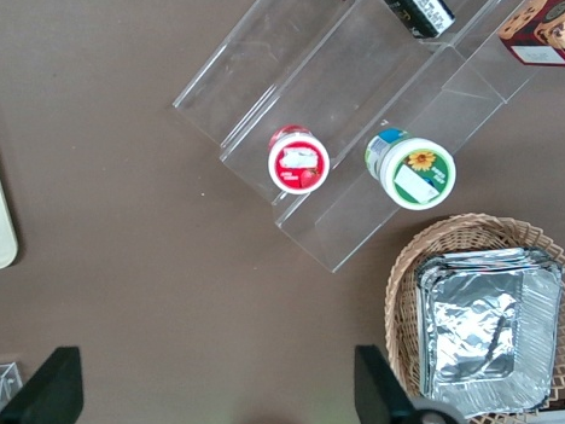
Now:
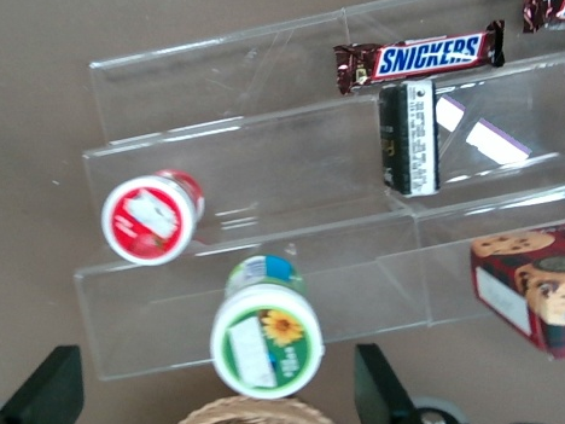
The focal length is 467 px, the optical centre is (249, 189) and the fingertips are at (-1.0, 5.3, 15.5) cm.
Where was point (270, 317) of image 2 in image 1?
[411, 159]
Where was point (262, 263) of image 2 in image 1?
[379, 140]
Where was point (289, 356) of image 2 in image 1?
[436, 172]
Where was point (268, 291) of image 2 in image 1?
[399, 147]
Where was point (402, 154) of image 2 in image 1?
[416, 13]
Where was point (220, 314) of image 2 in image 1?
[383, 178]
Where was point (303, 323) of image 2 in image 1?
[431, 149]
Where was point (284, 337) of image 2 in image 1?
[426, 164]
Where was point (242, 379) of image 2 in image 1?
[419, 202]
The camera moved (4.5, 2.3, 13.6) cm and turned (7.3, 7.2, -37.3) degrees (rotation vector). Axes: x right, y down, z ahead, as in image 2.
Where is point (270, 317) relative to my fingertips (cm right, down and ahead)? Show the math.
Same point in image 1: (411, 159)
Lens distortion: small
Corrected for the turn = (411, 159) rotated by (-7.3, -7.2, 37.3) degrees = (320, 299)
Disparity in x = 320 − 270 = 50 px
Pixels from centre = 320 − 249 = 71 px
Depth = (focal length × move right − pixels from centre × move ahead) ÷ disparity = (467 × 4.5 − 71 × 13.6) ÷ 50 = (2101.5 − 965.6) ÷ 50 = 1135.9 ÷ 50 = 22.7 cm
Right of the camera = (x − centre x) × depth ÷ focal length = (270 − 249) × 22.7 ÷ 467 = 1.0 cm
Down from the camera = (y − centre y) × depth ÷ focal length = (317 − 189) × 22.7 ÷ 467 = 6.2 cm
From the fingertips = (right, down, depth) − fingertips = (1.0, 6.2, 22.7) − (-1.0, 5.3, 15.5) = (2.0, 0.9, 7.2) cm
Between the fingers? no
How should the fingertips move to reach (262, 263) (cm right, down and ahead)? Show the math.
Same point in image 1: (379, 140)
Lens distortion: small
Corrected for the turn = (379, 140) rotated by (-7.3, -7.2, 37.3) degrees = (306, 265)
Disparity in x = 306 − 262 = 44 px
Pixels from centre = 306 − 249 = 57 px
Depth = (focal length × move right − pixels from centre × move ahead) ÷ disparity = (467 × 4.5 − 57 × 13.6) ÷ 44 = (2101.5 − 775.2) ÷ 44 = 1326.3 ÷ 44 = 30.1 cm
Right of the camera = (x − centre x) × depth ÷ focal length = (262 − 249) × 30.1 ÷ 467 = 0.8 cm
Down from the camera = (y − centre y) × depth ÷ focal length = (263 − 189) × 30.1 ÷ 467 = 4.8 cm
From the fingertips = (right, down, depth) − fingertips = (0.8, 4.8, 30.1) − (-1.0, 5.3, 15.5) = (1.8, -0.5, 14.6) cm
Between the fingers? no
